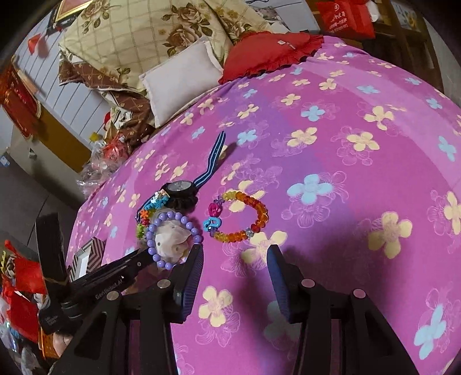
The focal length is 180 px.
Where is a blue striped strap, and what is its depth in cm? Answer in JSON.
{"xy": [204, 177], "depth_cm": 26.2}
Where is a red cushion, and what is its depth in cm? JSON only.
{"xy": [244, 57], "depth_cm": 44.8}
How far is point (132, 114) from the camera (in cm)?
75.0
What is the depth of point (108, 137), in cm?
85.1
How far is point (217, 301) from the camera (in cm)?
15.5
